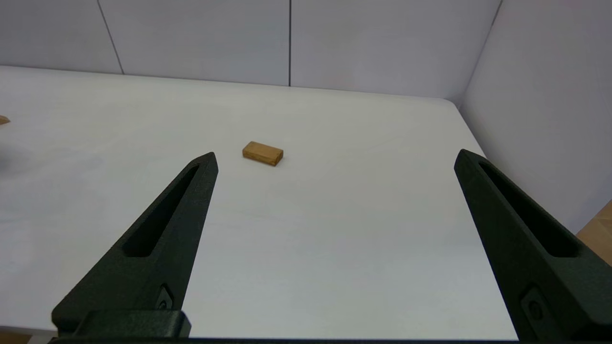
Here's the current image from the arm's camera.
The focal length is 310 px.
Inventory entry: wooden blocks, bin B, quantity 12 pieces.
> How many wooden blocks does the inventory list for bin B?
The inventory lists 12 pieces in bin B.
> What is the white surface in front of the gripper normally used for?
Putting things on and working at
> What distance is the spot seen at (3, 120) from the camera at (cm)? Number only.
53.5
> Does pixel (41, 287) lie beyond 10 centimetres of the camera?
yep
> Can you tell me which is farther away, pixel (289, 90) or pixel (377, 128)?
pixel (289, 90)
> Which is closest to the camera between pixel (86, 226) and pixel (139, 140)?
pixel (86, 226)
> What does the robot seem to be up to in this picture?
It seems to be getting ready to pick something up from the white table.
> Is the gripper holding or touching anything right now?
Nothing, its fingers are open and empty
